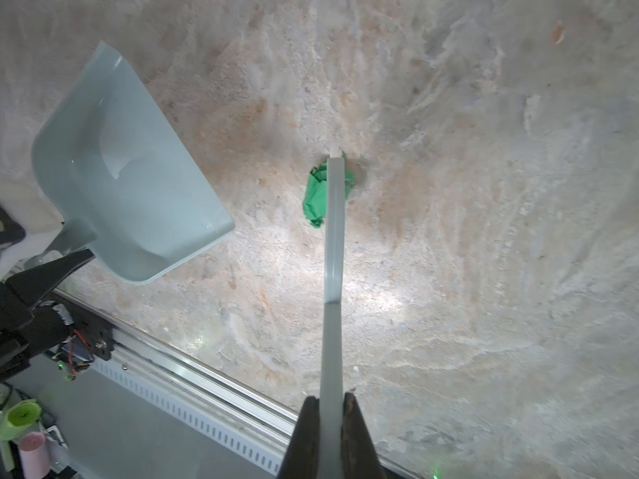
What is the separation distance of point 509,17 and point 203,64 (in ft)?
0.811

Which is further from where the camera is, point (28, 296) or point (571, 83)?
point (28, 296)

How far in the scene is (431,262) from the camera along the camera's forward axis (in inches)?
9.39

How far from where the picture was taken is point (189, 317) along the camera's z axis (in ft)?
1.179

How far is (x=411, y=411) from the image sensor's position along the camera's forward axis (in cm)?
28.2

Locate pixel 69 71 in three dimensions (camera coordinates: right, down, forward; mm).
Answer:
(-280, -176, 321)

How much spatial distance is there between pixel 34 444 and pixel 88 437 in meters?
0.180

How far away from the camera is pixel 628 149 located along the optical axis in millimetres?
180

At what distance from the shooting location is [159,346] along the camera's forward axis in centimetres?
39.5

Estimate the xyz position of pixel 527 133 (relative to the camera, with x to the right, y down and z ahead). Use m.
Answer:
(0.149, -0.070, 0.195)

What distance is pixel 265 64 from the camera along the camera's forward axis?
0.806 ft

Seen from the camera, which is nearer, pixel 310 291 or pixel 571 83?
pixel 571 83

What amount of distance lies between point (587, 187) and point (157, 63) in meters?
0.383

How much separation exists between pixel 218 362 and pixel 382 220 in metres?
0.288

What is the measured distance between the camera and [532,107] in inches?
7.54

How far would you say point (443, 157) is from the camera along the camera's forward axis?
0.711 ft

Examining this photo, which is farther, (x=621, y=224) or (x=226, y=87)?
(x=226, y=87)
